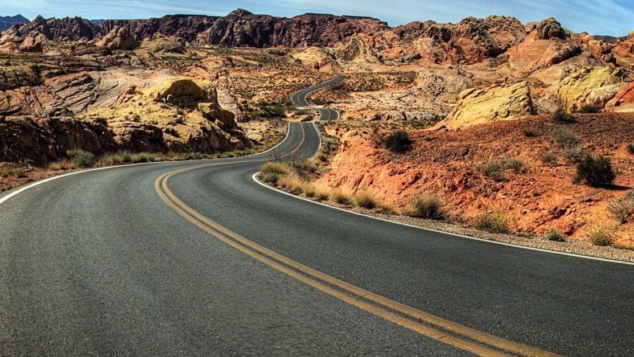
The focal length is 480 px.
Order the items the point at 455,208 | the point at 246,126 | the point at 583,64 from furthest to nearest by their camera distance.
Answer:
1. the point at 583,64
2. the point at 246,126
3. the point at 455,208

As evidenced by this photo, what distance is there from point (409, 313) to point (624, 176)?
13422 millimetres

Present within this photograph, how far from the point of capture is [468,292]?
5.25 m

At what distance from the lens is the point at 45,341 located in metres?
3.88

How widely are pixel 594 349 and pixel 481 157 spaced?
15585mm

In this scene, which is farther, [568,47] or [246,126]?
[568,47]

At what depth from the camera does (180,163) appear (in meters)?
25.2

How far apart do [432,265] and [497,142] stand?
15161mm

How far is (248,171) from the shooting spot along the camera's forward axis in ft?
72.5

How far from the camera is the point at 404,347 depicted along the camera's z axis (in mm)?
3853

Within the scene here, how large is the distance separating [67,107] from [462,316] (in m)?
46.1

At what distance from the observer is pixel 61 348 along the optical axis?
12.4ft

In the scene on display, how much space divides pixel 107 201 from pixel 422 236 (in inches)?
279

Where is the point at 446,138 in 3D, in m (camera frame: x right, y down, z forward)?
(5.82, -1.86, 22.01)

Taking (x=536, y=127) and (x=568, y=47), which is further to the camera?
(x=568, y=47)

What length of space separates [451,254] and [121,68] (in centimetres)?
5765

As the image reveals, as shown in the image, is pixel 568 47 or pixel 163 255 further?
pixel 568 47

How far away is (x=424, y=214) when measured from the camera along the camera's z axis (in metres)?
11.8

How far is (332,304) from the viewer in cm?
476

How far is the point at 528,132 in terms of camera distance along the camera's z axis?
20.5 m

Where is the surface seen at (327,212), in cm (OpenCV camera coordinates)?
(22, 74, 1117)

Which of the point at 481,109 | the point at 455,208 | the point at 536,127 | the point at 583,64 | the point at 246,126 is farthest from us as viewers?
the point at 583,64

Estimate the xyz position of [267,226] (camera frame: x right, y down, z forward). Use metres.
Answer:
(-0.90, 0.84, 8.81)
